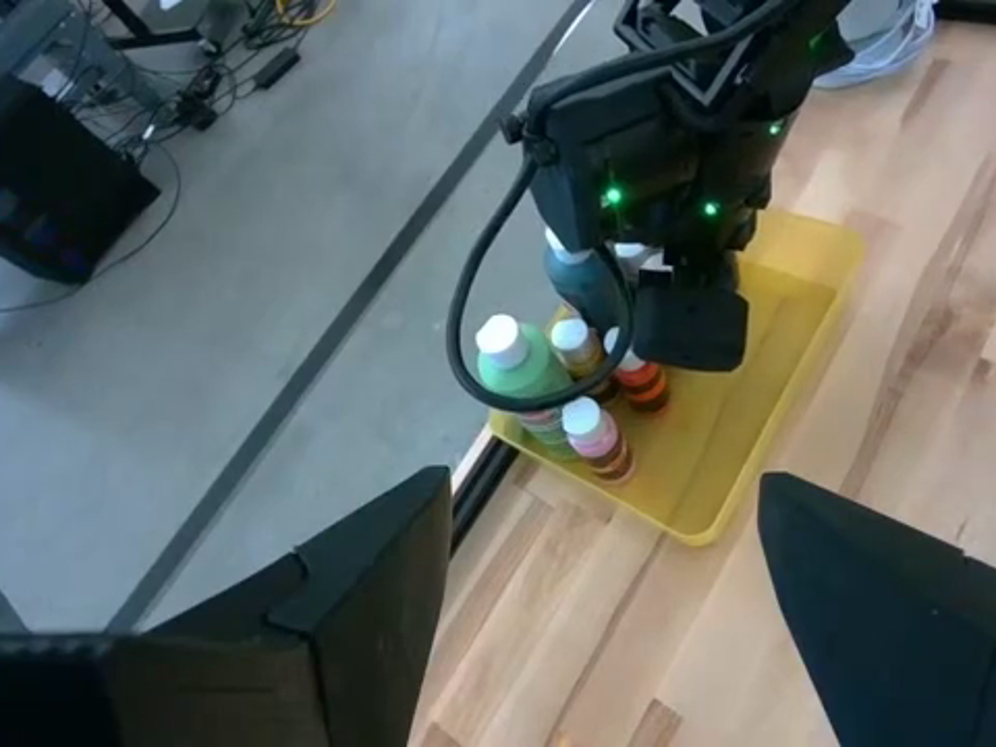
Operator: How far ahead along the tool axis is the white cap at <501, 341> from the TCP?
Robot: About 29.4 cm.
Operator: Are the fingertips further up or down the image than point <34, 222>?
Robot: The fingertips are further down in the image.
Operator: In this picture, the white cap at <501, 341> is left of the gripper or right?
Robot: Left, as far as I can tell.
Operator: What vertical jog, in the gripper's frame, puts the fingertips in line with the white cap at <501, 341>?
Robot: Shift 6.2 cm down.
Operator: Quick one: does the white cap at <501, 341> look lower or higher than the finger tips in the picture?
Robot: The white cap at <501, 341> is higher in the picture.
